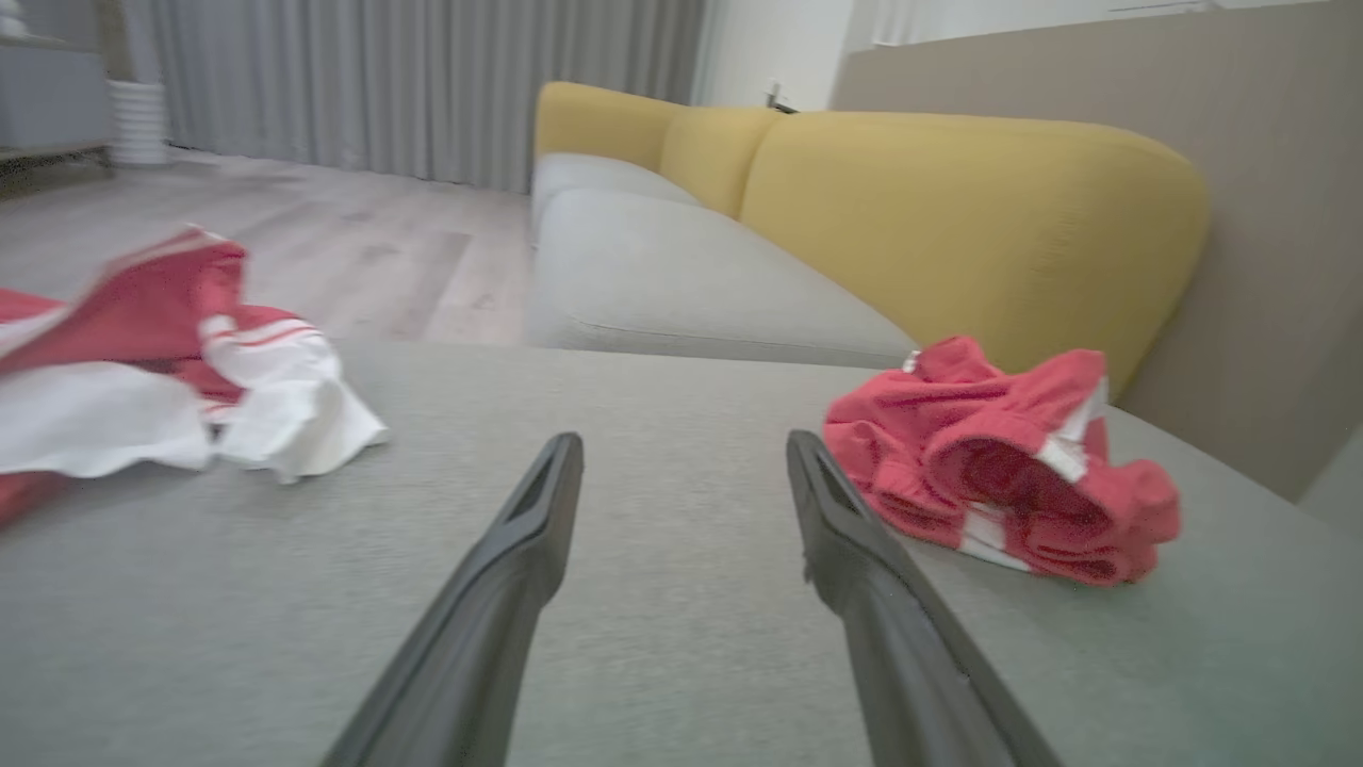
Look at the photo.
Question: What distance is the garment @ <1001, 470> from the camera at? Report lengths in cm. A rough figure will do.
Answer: Somewhere near 27 centimeters.

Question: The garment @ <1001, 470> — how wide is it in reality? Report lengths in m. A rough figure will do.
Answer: roughly 0.10 meters

